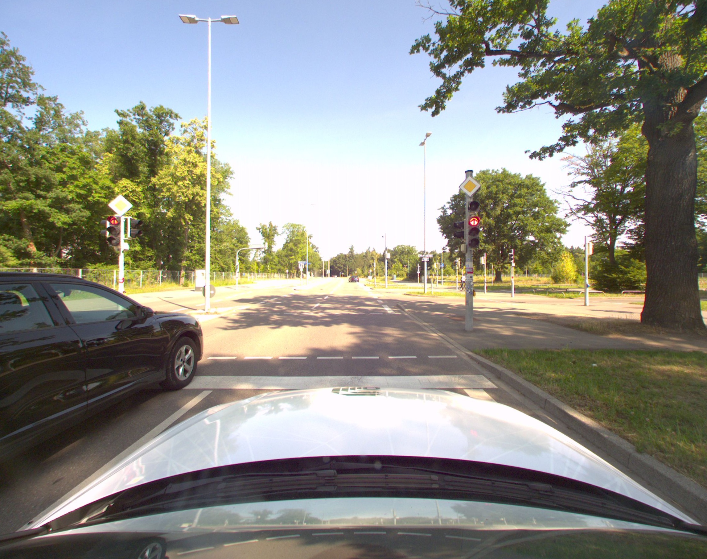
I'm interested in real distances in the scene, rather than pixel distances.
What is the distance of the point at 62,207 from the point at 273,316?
24.4 metres

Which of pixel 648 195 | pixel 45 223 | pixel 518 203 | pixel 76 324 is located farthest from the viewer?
pixel 518 203

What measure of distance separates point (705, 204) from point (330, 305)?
81.7ft

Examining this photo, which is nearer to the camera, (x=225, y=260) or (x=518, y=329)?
(x=518, y=329)

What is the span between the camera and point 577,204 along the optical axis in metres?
26.6

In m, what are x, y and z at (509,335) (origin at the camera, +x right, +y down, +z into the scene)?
(3.75, 1.33, 7.23)

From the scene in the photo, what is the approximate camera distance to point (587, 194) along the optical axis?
25.4 m

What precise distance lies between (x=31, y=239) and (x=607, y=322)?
35.0 metres

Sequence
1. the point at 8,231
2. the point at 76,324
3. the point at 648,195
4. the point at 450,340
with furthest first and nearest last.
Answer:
the point at 8,231
the point at 648,195
the point at 450,340
the point at 76,324

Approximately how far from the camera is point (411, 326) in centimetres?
870

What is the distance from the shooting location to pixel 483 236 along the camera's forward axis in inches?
1886

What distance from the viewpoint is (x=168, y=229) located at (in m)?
42.1

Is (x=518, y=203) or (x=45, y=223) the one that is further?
(x=518, y=203)

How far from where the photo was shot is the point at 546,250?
4737 centimetres

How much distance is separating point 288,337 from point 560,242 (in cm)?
5279

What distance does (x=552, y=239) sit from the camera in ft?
144

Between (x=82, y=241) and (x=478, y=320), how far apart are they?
38.6 meters

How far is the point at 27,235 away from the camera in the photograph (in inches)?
883

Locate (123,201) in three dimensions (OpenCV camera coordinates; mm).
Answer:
(-6367, -2136, 8194)

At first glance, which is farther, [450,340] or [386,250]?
[386,250]

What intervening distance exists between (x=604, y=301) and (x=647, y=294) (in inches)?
506

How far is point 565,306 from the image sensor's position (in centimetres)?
1450

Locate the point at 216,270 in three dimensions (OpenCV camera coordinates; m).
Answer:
(-23.36, -1.49, 50.82)
